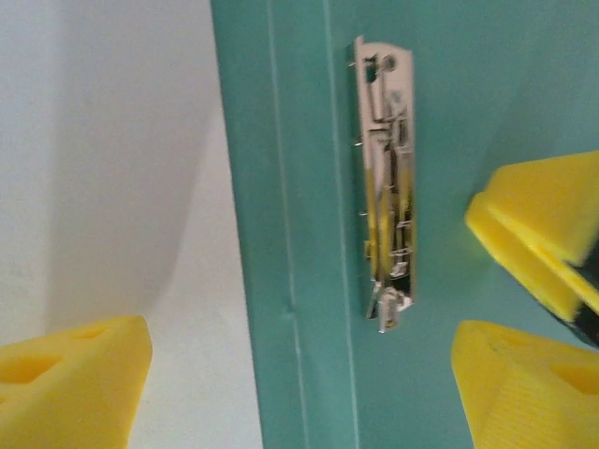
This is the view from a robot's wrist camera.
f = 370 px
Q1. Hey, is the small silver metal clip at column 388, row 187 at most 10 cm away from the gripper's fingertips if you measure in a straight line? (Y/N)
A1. Y

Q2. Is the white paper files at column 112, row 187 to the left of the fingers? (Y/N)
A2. Y

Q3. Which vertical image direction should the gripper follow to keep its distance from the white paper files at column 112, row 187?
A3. down

